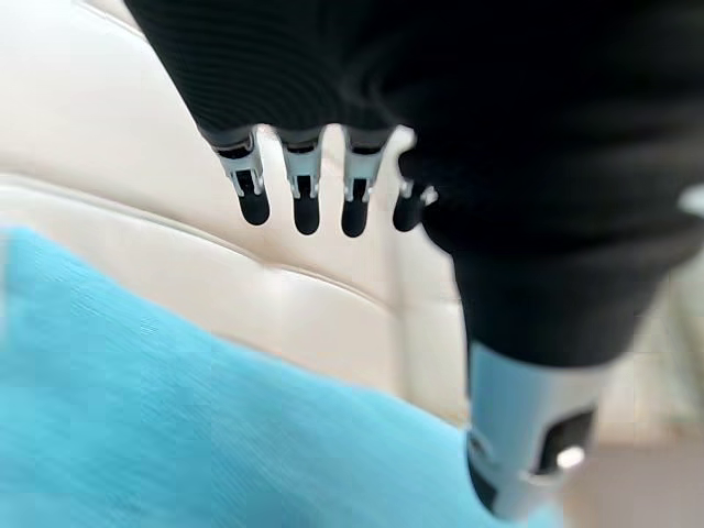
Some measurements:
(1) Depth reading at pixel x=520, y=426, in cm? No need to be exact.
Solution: 6 centimeters
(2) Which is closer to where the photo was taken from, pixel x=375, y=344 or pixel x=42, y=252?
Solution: Pixel x=42, y=252
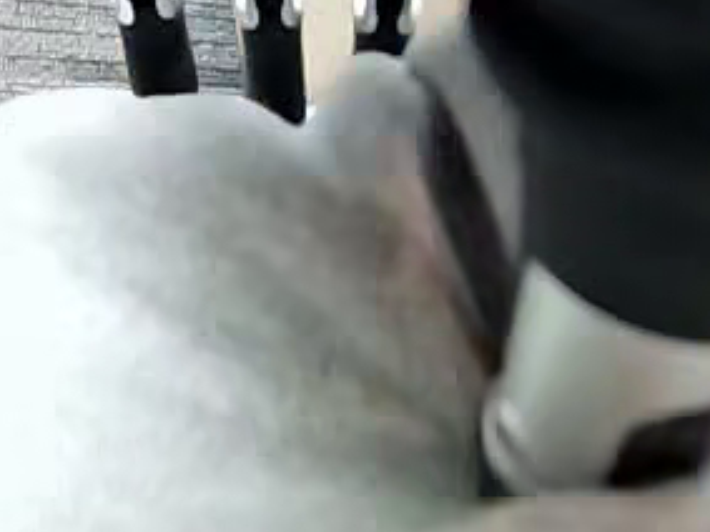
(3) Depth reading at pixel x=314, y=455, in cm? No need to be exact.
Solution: 8 centimeters
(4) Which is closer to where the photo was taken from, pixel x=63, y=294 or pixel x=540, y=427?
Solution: Pixel x=540, y=427
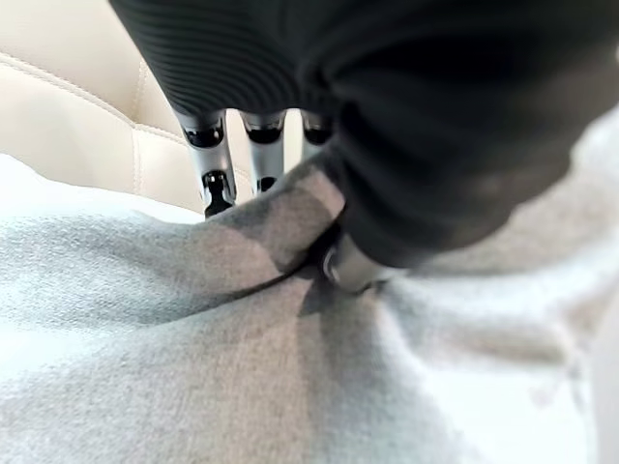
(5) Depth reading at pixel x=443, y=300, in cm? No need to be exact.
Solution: 12 centimeters
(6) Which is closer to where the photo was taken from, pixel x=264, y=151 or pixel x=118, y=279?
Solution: Pixel x=118, y=279
